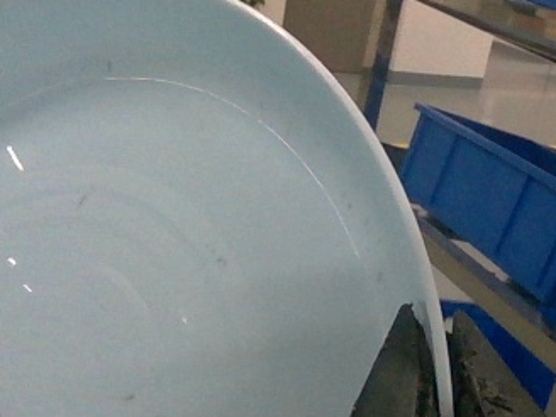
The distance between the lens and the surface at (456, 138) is 1195 mm.
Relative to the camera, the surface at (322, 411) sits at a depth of 108 mm.
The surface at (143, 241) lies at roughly 139 mm from the camera.
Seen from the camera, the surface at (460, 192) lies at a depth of 1173 mm.
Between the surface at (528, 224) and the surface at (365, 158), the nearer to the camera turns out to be the surface at (365, 158).
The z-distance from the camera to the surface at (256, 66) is 122 mm.
